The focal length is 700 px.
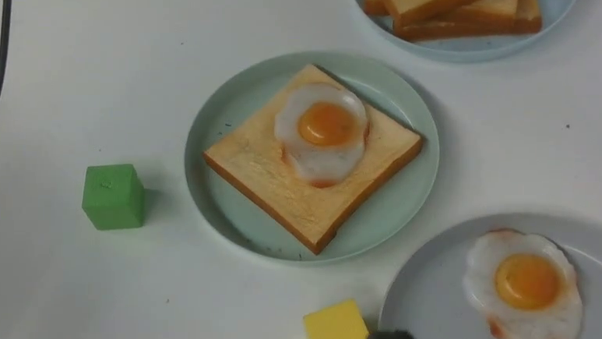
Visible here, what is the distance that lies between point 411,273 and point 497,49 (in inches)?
7.99

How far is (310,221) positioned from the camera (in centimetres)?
48.9

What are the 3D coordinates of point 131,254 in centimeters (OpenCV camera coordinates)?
(-12.4, 6.2, 50.7)

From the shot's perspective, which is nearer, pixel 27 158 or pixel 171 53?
pixel 27 158

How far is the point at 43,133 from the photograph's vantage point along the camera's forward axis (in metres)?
0.58

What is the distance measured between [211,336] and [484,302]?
180mm

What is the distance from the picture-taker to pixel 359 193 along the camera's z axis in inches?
19.65

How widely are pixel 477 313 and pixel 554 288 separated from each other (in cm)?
5.1

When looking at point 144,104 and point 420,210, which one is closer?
point 420,210

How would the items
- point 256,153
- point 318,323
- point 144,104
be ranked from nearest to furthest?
point 318,323
point 256,153
point 144,104

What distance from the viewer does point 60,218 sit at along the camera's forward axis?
1.737 ft

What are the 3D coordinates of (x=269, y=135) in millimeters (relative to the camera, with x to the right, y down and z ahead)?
(-24, -25, 532)

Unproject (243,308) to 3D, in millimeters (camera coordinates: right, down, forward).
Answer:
(-39, 95, 477)

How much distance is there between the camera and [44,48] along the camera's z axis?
63.1 cm

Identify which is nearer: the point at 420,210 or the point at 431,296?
the point at 431,296

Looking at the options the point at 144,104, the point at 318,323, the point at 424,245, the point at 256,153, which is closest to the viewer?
the point at 318,323

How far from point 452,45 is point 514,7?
5.3 cm

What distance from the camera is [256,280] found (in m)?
0.49

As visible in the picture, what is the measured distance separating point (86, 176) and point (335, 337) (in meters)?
0.22

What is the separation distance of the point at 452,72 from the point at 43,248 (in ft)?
1.13

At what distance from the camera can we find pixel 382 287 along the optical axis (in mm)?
478

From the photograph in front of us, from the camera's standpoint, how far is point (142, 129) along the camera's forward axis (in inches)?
22.46

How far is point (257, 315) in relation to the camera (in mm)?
474
